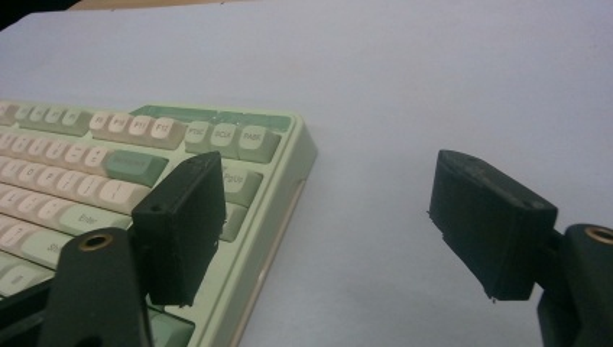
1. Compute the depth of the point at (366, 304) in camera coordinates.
Estimated at 14.7 cm.
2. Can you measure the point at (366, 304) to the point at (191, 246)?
They're about 9.9 cm apart.
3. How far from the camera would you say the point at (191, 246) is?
Estimated at 7.8 cm.
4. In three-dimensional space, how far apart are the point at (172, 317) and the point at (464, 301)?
Somewhere around 12.7 cm.
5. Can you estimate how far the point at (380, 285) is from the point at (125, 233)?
I'd say 11.8 cm.
